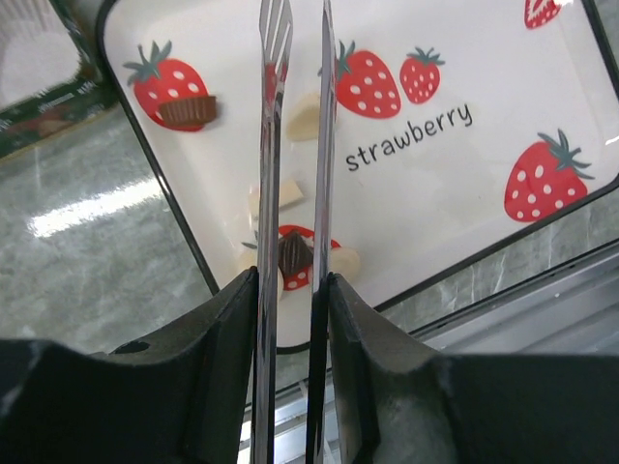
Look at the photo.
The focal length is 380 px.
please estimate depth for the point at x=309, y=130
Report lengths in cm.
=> Somewhere near 26.8 cm.
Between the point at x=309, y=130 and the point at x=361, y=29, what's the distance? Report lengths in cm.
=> I'd say 8.6 cm.
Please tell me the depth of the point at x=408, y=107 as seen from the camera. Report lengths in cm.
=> Maybe 28.2 cm.
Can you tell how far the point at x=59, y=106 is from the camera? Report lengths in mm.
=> The depth is 208 mm.
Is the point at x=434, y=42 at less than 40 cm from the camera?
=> Yep.
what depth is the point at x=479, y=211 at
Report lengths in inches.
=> About 11.5 in.
